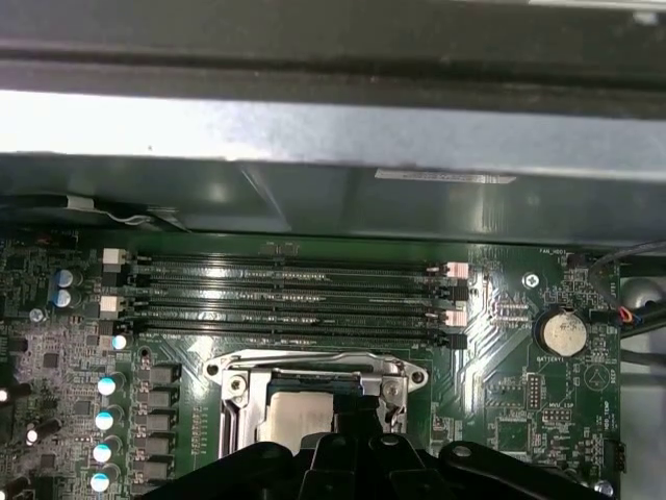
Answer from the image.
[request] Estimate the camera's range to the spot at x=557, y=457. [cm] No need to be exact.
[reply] 19 centimeters from the camera.
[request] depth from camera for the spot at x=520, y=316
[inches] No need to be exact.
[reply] The depth is 8 inches.
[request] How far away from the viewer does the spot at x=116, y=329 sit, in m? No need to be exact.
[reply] It's about 0.17 meters away.
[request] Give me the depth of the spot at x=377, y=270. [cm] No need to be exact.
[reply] Close to 19 centimeters.
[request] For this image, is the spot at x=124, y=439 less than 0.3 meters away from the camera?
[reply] yes
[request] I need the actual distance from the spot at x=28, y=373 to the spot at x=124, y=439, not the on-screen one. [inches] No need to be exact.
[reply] Around 2 inches.
